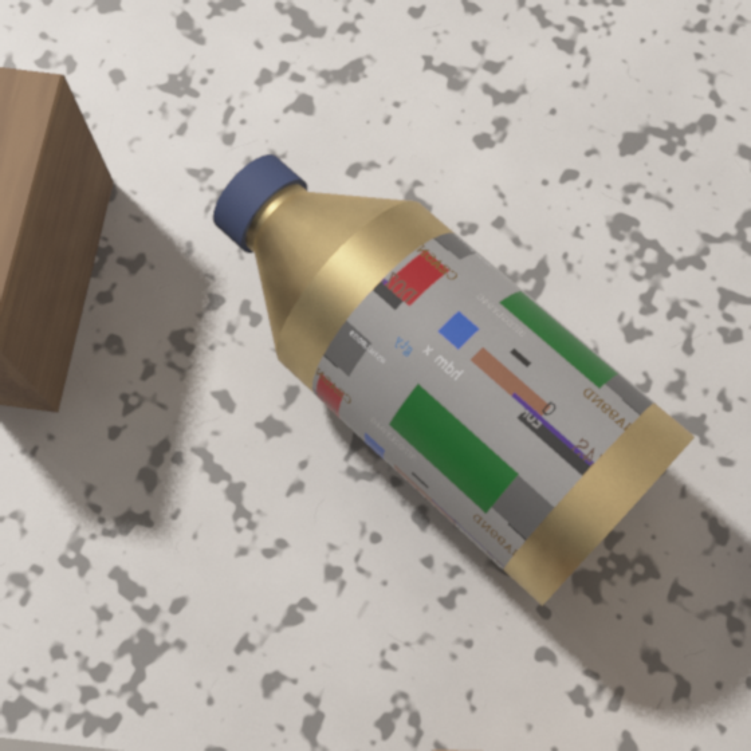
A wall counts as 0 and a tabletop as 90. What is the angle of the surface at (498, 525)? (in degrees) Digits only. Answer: 30
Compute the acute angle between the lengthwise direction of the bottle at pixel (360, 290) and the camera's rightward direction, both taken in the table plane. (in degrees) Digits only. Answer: 44
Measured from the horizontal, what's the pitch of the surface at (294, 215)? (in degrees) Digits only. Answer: 33
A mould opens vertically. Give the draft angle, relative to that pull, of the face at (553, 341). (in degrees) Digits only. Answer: 54
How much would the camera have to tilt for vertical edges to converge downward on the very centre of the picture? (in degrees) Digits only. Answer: 19
